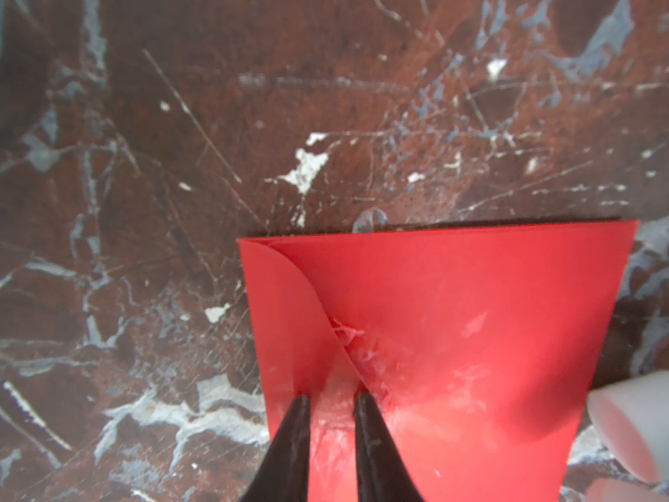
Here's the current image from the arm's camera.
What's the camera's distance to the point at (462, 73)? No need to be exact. 7 centimeters.
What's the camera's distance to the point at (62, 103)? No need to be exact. 7 centimeters.
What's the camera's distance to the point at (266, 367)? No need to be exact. 9 centimeters.
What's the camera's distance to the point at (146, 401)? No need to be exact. 10 centimeters.
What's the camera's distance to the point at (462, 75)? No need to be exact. 7 centimeters.
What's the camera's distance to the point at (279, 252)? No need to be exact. 8 centimeters.
